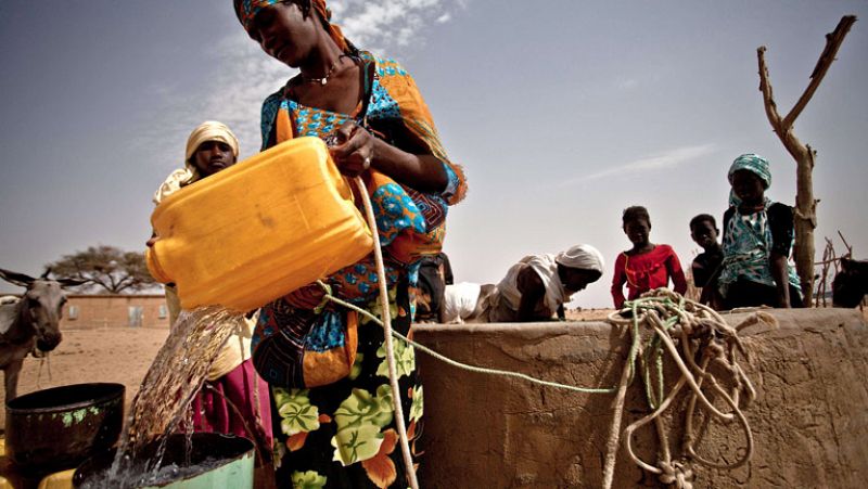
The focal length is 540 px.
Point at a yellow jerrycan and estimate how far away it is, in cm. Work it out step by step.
Pixel: (257, 229)
Opposite edges: (149, 268), (350, 196)
Apparent span = √((350 - 149)² + (268 - 196)²) = 214 px
Real span ≈ 40.8 cm
Distance from the camera = focal length · real span / apparent span = 540 · 40.8 / 214 = 103.0 cm
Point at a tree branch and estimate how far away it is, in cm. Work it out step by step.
Pixel: (820, 67)
Opposite edges: (787, 129), (851, 15)
Apparent span = √((851 - 787)² + (129 - 15)²) = 131 px
Real span ≈ 64.3 cm
Distance from the camera = focal length · real span / apparent span = 540 · 64.3 / 131 = 265.1 cm
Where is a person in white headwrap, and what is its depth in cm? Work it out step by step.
Pixel: (235, 349)
Opposite edges: (196, 128), (239, 434)
Apparent span = √((239 - 196)² + (434 - 128)²) = 309 px
Real span ≈ 127.1 cm
Distance from the camera = focal length · real span / apparent span = 540 · 127.1 / 309 = 222.1 cm
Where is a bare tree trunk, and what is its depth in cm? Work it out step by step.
Pixel: (802, 152)
Opposite edges: (804, 301), (845, 15)
Apparent span = √((845 - 804)² + (301 - 15)²) = 289 px
Real span ≈ 145.3 cm
Distance from the camera = focal length · real span / apparent span = 540 · 145.3 / 289 = 271.5 cm
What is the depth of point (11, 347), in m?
3.23
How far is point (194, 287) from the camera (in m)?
1.03
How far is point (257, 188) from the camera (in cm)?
103.2
